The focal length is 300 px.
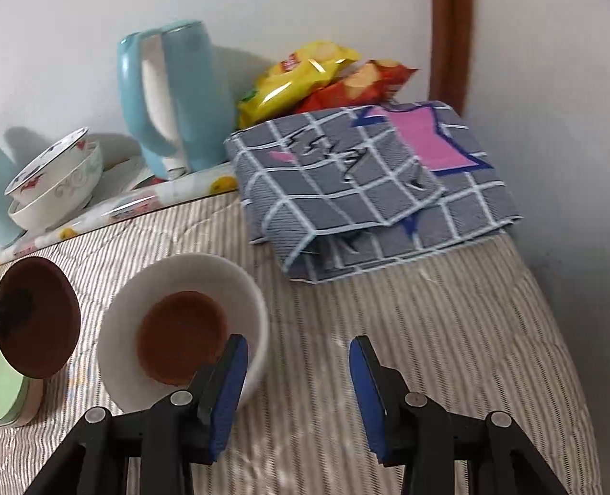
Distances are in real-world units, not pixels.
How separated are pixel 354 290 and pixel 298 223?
0.249ft

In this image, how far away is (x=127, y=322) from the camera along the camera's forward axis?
7.26 inches

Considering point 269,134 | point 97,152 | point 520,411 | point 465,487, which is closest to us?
point 465,487

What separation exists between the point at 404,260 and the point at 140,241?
0.950ft

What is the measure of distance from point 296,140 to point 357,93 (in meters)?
0.09

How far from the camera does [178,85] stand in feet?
0.92

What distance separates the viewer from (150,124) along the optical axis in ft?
0.83

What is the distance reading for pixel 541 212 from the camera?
318 mm

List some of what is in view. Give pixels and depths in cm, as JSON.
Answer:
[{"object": "white bowl", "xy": [245, 292], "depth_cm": 18.8}]

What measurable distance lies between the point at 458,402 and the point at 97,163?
1.759ft

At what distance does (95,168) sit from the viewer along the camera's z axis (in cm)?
35.8

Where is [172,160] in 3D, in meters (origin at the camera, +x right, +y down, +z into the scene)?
(-0.163, -0.111, 0.331)

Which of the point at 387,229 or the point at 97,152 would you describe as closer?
the point at 387,229

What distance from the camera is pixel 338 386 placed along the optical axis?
19.2 cm

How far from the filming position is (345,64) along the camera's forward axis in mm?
323

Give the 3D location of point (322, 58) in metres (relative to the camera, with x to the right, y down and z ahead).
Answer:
(0.024, -0.249, 0.330)

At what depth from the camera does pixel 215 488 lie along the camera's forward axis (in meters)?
0.15

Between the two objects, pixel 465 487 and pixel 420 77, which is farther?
pixel 420 77
